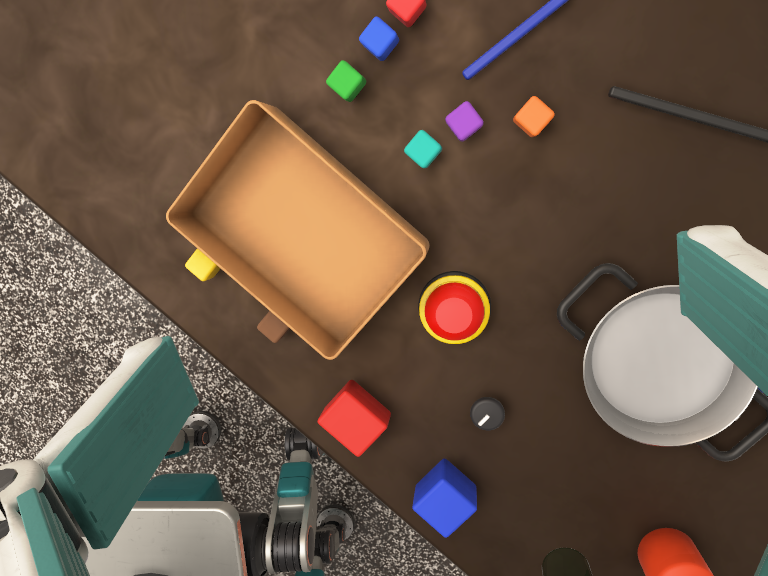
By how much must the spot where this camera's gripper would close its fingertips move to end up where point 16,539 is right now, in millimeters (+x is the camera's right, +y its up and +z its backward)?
(-75, -35, 66)

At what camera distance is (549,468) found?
64.4 centimetres

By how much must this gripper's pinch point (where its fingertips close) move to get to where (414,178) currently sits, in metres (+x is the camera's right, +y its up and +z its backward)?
(0.021, 0.121, -0.431)

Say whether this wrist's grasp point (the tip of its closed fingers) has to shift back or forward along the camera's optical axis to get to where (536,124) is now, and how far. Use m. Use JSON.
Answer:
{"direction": "forward", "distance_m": 0.379}

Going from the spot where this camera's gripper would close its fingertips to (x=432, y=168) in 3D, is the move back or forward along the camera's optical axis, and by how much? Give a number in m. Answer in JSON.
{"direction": "forward", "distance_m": 0.427}

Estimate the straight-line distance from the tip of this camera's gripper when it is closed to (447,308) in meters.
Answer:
0.415

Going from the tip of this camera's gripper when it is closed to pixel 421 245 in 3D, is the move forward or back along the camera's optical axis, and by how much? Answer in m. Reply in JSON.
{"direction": "forward", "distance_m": 0.383}

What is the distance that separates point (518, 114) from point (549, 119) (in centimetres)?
2.9

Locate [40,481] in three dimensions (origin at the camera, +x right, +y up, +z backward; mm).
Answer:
(-71, -40, -123)

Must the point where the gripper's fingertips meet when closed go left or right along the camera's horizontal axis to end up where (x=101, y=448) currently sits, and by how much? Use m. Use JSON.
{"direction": "left", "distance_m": 0.075}

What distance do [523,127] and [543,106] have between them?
25 mm

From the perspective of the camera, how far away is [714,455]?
594 mm

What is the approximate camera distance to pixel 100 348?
152.0 cm

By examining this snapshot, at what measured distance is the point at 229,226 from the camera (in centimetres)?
63.6

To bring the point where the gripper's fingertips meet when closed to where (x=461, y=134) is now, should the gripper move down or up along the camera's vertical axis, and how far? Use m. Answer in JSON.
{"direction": "up", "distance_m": 0.155}

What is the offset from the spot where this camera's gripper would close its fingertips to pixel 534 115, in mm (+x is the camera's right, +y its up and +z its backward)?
(130, 170, -378)

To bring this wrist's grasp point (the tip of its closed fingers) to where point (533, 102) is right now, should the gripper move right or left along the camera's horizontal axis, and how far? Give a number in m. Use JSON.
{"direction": "right", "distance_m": 0.128}

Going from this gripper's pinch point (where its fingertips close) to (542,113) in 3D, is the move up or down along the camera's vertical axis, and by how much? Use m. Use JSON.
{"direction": "up", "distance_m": 0.171}

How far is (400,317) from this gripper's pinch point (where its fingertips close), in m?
0.462

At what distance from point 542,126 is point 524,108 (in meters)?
0.024
